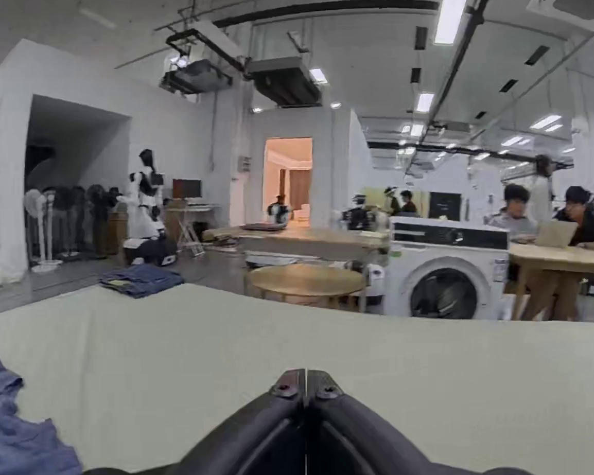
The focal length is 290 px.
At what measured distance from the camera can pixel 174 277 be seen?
1069 mm

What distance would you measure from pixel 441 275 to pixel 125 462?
4.381 feet

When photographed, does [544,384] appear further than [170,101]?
No

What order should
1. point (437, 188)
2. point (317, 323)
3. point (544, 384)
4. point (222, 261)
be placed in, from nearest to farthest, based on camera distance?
1. point (544, 384)
2. point (317, 323)
3. point (222, 261)
4. point (437, 188)

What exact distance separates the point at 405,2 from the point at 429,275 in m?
3.731

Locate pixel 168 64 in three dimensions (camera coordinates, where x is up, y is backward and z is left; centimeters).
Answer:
(369.5, -518.7, 275.4)

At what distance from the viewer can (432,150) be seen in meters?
8.045

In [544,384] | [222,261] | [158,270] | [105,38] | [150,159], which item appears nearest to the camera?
[544,384]

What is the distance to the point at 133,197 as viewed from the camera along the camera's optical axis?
3.370 meters

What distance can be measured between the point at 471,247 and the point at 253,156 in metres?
6.010

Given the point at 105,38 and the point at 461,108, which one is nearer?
the point at 105,38

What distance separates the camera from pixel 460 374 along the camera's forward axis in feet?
1.672

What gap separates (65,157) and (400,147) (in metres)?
8.767

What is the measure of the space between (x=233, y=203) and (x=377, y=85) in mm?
5831

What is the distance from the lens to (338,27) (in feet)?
18.658

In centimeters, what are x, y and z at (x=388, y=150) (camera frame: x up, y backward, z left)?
(269.8, -845.4, -280.5)

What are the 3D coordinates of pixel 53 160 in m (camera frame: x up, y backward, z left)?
(1.681, -4.769, 5.271)

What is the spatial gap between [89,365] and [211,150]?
6204 mm

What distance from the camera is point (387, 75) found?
307.93 inches

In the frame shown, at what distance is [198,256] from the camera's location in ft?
14.863

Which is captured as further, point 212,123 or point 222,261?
point 212,123

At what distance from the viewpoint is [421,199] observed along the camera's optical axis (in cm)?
736.5

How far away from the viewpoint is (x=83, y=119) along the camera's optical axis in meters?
3.890
